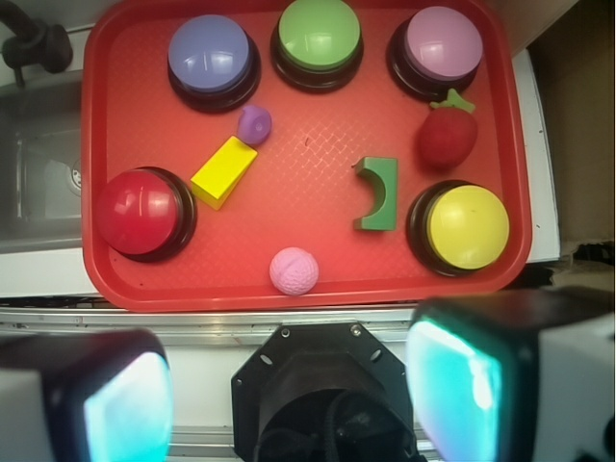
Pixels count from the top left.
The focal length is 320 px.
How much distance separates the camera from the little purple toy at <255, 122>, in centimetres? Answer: That's 28.0 centimetres.
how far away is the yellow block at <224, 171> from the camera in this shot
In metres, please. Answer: I'd estimate 0.287 metres.
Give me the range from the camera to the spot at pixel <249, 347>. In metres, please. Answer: Around 0.294 metres.
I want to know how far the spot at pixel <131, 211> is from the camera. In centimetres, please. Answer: Roughly 26.1 centimetres.
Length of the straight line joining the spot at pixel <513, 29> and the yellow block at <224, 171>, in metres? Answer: 0.324 metres
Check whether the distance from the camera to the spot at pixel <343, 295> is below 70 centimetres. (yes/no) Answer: yes
